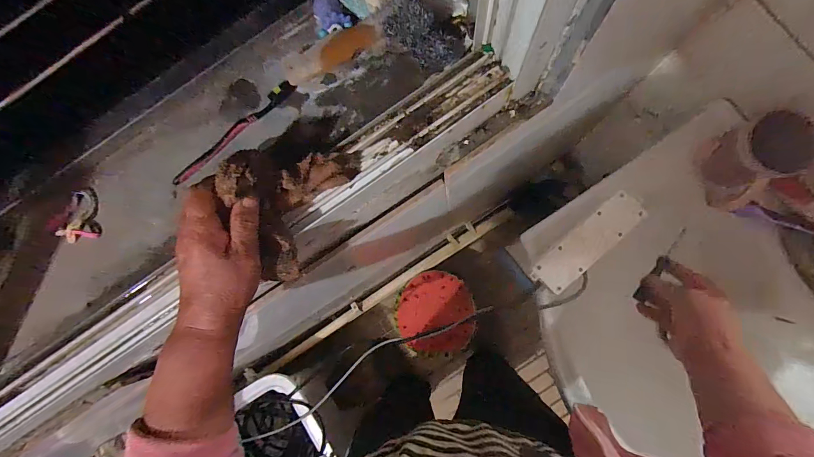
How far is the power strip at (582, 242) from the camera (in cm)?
52.5
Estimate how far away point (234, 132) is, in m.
0.422
